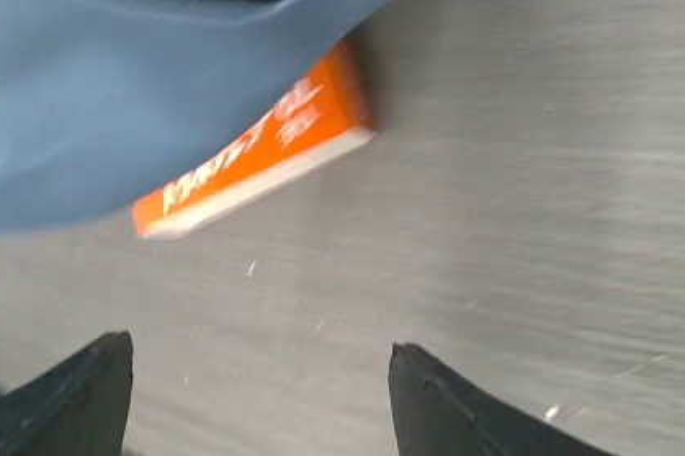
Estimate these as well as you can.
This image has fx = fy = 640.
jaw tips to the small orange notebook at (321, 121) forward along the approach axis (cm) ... 14.7
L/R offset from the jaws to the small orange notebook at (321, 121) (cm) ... right by 2.4
